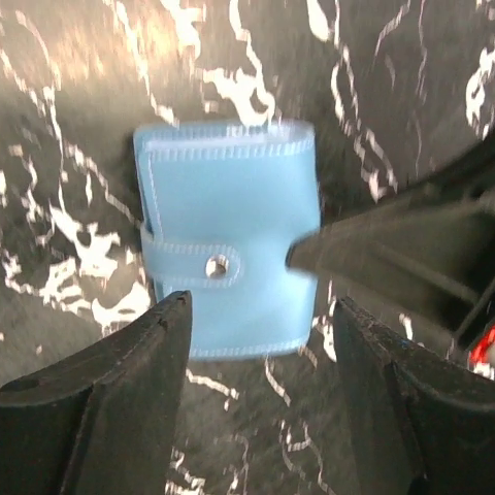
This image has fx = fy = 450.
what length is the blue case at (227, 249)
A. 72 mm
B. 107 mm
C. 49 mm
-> B
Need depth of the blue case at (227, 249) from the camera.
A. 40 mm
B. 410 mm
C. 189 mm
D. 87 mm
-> C
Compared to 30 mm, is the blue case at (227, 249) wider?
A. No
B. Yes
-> B
